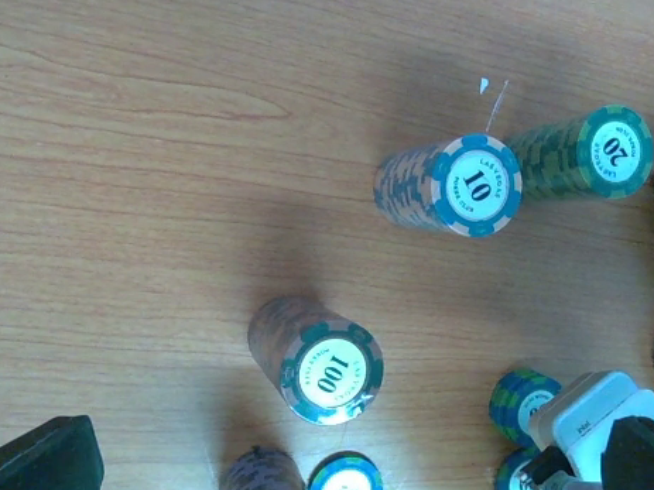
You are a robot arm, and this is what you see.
### Is the surface at (353, 242) more distant from the camera than 60 centimetres? Return a boolean.
false

### I'd like to know the distance between the surface at (551, 209) and the surface at (610, 177).
Close to 7.3 centimetres.

### Measure the straight-line distance from the surface at (420, 167) to the surface at (486, 328).
Around 11.7 centimetres.

### How far is the surface at (492, 6) from me, looking through this camera?
Roughly 28.3 centimetres.

### Give me the depth of the surface at (420, 167).
Around 22.1 centimetres.

### Please give distance of the surface at (492, 6) from the surface at (353, 242).
I'd say 14.2 centimetres.

### How far away does the surface at (610, 177) sit from the point where this was shot?
Its depth is about 22.9 centimetres.

